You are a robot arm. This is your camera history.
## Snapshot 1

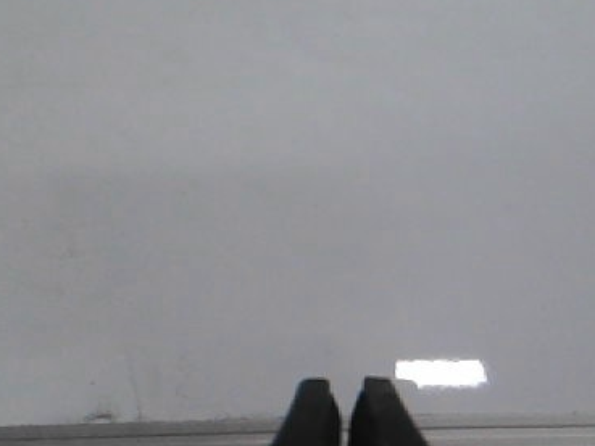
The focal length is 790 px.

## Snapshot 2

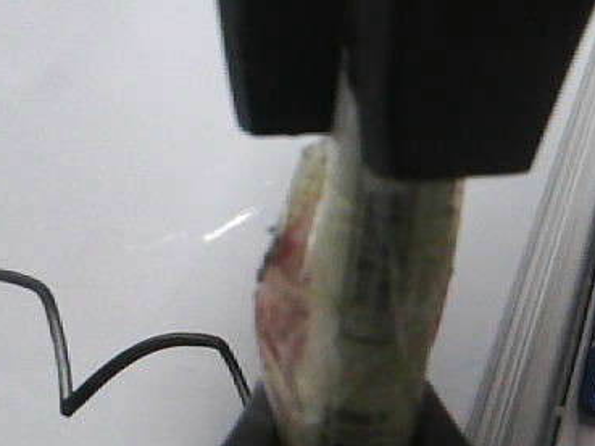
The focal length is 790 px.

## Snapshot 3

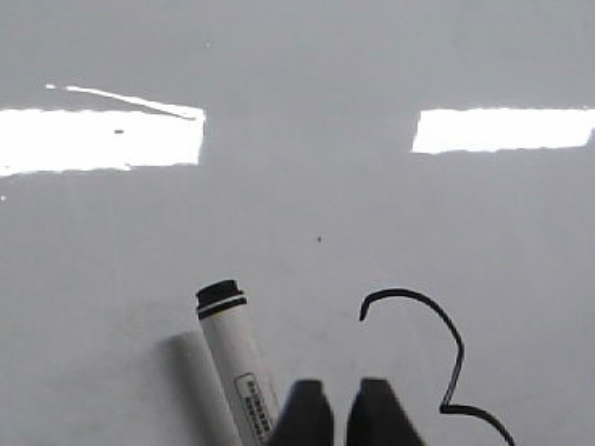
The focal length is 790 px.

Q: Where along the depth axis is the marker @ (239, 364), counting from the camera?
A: 9.3in
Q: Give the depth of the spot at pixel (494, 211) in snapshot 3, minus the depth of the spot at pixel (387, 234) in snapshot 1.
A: 7.3in
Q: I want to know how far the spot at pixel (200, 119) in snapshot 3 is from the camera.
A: 11.4in
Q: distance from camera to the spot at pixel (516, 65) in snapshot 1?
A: 7.0in
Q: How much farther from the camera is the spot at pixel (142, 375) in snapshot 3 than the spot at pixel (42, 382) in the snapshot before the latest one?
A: 2.5in
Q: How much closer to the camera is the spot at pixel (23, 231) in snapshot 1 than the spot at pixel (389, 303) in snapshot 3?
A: 5.0in
